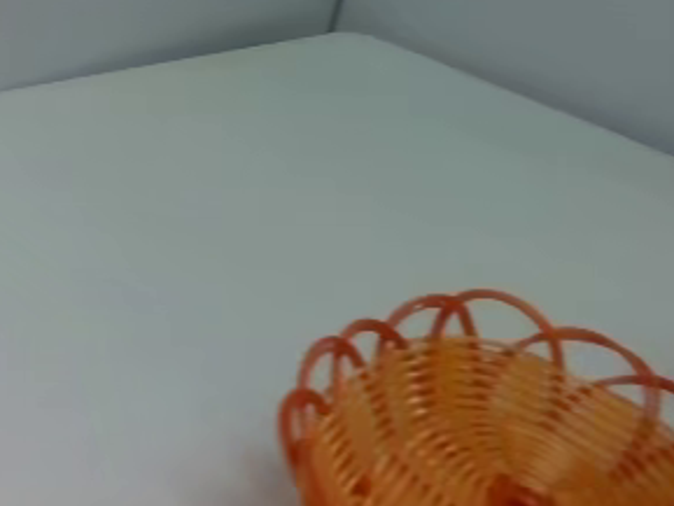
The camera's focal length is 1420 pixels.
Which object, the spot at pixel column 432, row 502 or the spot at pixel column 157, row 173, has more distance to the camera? the spot at pixel column 157, row 173
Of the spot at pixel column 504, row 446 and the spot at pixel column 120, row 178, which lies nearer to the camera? the spot at pixel column 504, row 446
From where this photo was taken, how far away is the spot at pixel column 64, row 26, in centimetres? 64.5 cm
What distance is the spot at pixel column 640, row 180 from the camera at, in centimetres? 79.6 cm
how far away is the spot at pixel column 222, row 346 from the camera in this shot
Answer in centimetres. 47.0 cm
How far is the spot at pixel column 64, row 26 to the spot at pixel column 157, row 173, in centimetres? 10.3 cm
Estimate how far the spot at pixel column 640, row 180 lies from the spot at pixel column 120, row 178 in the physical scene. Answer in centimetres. 33.7 cm
